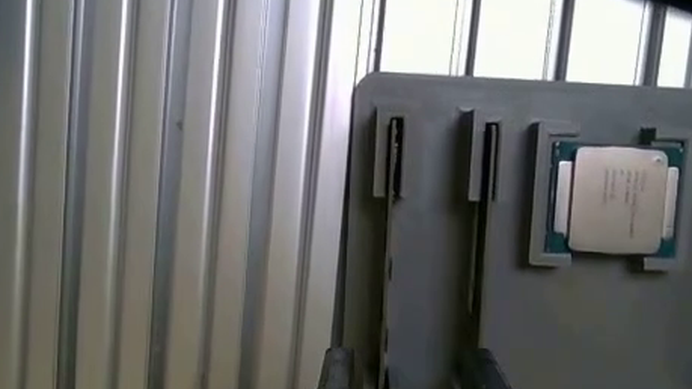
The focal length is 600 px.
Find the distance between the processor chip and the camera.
0.236 m
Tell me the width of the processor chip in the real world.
0.040 m
